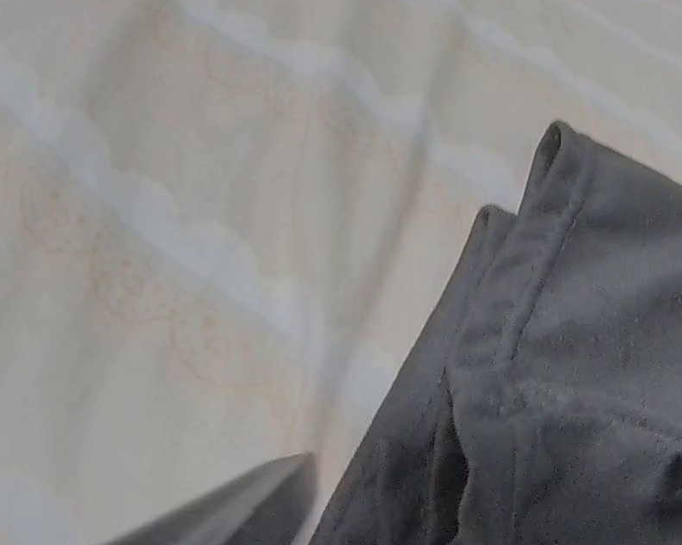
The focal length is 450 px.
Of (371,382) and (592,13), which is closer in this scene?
(371,382)

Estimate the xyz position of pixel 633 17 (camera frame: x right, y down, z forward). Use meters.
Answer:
(0.164, -0.156, 0.201)

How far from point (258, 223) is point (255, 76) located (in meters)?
0.060

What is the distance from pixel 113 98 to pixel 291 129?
0.202 ft

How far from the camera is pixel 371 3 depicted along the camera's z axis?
0.579 ft

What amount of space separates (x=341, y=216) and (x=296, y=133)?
3.4 cm

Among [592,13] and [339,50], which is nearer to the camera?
[339,50]

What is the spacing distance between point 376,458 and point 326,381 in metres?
0.021

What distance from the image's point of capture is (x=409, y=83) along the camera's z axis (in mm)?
155

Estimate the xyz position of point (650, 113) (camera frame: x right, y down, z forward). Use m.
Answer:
(0.136, -0.073, 0.160)

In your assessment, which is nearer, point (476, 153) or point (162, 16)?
point (476, 153)

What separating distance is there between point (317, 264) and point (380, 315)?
0.022 meters

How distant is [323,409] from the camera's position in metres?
0.105

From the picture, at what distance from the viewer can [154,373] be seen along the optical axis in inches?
4.26

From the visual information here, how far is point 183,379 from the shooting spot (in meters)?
0.108

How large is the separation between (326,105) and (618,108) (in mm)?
125

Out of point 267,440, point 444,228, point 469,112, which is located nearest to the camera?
point 267,440

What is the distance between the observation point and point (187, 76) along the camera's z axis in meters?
0.151

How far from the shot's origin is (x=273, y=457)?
103mm

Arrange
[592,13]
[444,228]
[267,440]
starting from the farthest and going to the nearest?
[592,13] > [444,228] > [267,440]

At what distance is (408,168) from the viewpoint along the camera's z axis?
0.450ft

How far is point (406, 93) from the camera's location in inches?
6.00

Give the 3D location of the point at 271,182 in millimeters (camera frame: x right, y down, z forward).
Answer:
(-21, -26, 133)
